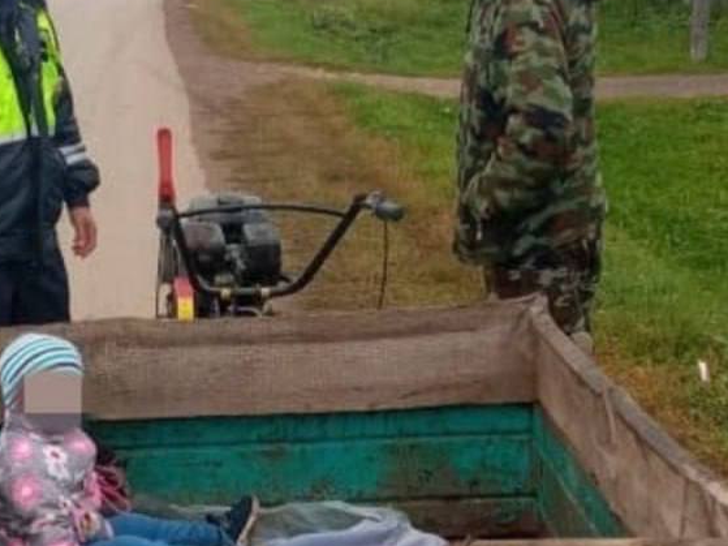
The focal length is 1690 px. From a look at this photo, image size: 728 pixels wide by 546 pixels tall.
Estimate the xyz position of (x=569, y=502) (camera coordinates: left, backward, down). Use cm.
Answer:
(-46, -381, 52)

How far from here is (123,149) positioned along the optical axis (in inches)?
564

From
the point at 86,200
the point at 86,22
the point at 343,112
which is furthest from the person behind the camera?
the point at 86,22

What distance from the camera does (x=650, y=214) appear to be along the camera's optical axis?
12.0 metres

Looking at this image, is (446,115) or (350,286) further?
(446,115)

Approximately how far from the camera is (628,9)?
33.9 m

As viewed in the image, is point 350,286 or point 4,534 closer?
point 4,534

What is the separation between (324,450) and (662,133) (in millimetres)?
12508

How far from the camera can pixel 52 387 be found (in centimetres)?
364

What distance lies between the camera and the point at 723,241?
10.9 m

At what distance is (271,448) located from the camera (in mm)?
4311

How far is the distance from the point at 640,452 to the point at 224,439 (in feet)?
4.74

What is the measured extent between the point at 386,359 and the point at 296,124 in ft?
37.3

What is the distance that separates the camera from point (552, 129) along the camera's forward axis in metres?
4.34

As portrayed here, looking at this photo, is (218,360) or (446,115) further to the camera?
(446,115)

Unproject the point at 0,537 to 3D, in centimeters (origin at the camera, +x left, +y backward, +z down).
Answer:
(79, -361, 57)

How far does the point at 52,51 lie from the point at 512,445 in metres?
1.75

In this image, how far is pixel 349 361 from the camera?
14.0ft

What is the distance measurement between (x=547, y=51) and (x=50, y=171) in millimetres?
1428

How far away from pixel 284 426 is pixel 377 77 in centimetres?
1796

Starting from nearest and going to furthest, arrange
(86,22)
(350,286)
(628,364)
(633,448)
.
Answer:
(633,448) < (628,364) < (350,286) < (86,22)

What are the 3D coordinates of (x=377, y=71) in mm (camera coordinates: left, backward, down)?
(-168, -23030, -2720)

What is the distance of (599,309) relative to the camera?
7.70 metres
